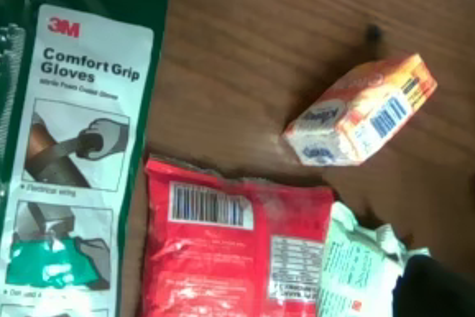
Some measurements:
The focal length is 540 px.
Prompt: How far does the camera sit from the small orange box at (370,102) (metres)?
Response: About 0.28 metres

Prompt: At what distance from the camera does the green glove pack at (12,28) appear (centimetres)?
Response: About 25 centimetres

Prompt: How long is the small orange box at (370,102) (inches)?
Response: About 3 inches

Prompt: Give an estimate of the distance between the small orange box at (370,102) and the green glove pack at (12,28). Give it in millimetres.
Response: About 186 millimetres

